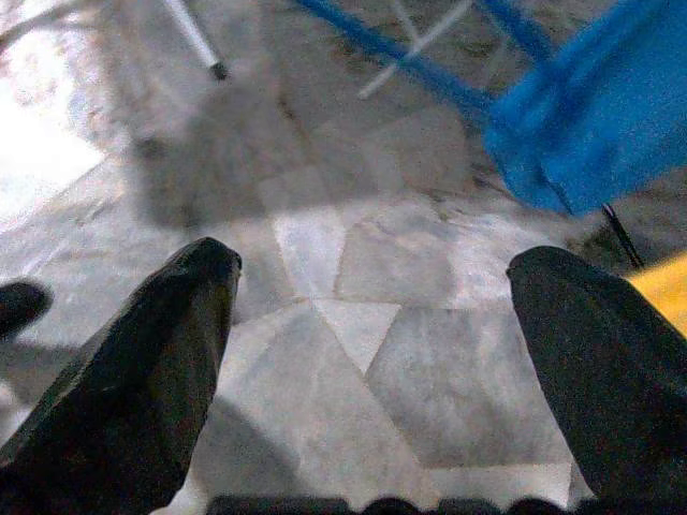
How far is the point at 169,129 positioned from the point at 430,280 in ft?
2.007

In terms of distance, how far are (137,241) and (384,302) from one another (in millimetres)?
462

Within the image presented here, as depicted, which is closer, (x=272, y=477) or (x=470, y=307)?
(x=272, y=477)

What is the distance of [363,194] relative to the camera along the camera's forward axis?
0.949m

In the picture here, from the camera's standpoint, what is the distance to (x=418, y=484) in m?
0.733

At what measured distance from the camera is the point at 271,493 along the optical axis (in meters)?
0.661

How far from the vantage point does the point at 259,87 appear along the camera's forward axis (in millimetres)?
984

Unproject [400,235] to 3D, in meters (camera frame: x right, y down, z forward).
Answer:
(0.124, -0.037, 0.935)

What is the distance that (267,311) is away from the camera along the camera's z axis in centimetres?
77.3

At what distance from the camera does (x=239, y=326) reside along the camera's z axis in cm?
74.7

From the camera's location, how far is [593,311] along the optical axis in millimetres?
70

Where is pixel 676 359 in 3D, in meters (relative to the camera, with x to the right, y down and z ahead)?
(0.047, 0.015, 0.061)

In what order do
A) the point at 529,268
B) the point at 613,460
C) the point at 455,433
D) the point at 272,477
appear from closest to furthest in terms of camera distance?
the point at 613,460 < the point at 529,268 < the point at 272,477 < the point at 455,433

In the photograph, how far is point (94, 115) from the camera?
0.826 m

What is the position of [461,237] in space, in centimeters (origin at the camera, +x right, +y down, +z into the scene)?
(26.7, -3.4, 98.6)

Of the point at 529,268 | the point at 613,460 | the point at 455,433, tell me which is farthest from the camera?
the point at 455,433

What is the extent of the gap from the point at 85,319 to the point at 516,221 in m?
0.932

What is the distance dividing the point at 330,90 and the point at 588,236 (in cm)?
76.1

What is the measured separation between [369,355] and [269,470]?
25.3 centimetres

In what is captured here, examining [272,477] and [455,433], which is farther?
[455,433]

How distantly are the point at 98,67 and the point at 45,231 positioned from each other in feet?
1.227

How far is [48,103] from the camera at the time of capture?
0.807 metres

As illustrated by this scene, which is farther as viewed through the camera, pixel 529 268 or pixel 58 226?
pixel 58 226
